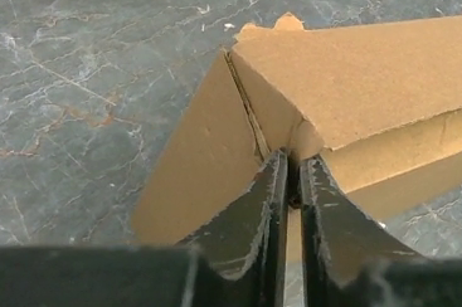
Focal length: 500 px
**How far forward is the paper box at x=413, y=106, measured from the fingertips along where the gripper points?**
around 18 millimetres

**Before grasping the paper box at x=413, y=106, should you move the gripper right? Reply YES or NO.**
YES

